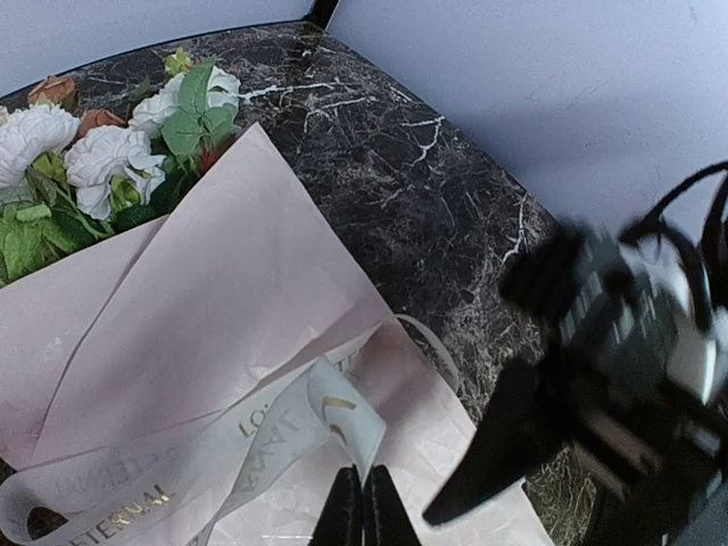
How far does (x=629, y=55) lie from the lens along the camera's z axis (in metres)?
0.409

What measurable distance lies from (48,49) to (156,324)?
0.368 meters

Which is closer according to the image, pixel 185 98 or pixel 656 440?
pixel 656 440

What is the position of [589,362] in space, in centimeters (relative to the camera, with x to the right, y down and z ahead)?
(8.5, 3.2, 12.1)

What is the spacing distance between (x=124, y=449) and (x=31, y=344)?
0.068 metres

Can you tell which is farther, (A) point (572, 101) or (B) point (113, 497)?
(A) point (572, 101)

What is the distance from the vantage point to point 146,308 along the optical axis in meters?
0.176

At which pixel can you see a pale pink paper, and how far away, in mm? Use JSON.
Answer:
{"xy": [229, 286], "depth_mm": 208}

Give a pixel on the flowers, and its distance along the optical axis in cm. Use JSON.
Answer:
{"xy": [104, 159], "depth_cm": 20.3}

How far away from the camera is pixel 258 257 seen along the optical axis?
0.230 meters

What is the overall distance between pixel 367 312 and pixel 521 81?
0.496 meters

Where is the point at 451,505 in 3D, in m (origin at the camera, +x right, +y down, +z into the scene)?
(0.039, 0.094, 0.137)

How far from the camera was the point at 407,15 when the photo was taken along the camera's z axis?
22.30 inches

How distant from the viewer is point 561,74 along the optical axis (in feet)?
1.593

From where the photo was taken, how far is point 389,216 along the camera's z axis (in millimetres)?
378

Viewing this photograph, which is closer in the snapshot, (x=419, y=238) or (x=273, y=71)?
(x=419, y=238)

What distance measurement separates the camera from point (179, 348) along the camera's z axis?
0.586ft

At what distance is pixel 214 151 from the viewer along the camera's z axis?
0.269m

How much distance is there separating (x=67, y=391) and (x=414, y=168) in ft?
1.329

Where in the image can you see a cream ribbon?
[274,437]
